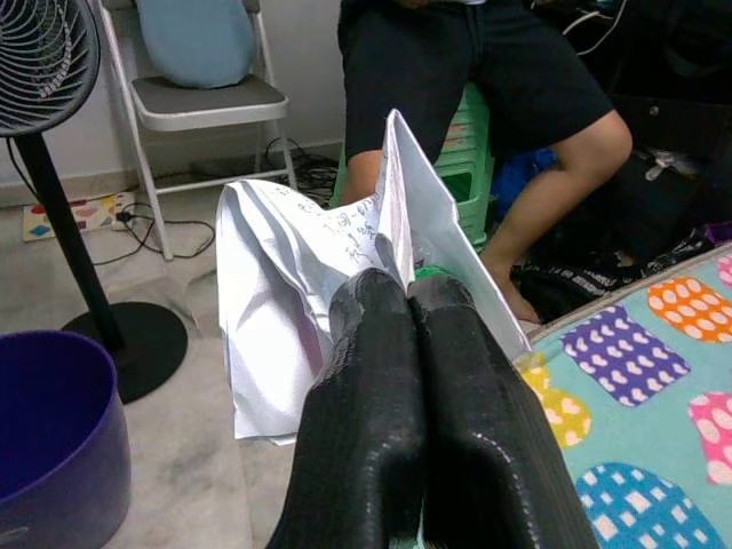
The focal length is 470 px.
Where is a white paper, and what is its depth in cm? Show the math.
Pixel: (288, 252)
Edges: (220, 314), (462, 232)
Size in the image = sqrt((462 - 220)**2 + (314 - 232)**2) = 256 px
Actual size ~ 6.6 cm
Depth = focal length * actual size / size in the image = 470 * 6.6 / 256 = 12.1 cm
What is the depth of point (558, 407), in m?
0.46
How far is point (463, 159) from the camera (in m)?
0.99
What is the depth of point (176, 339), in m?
1.04
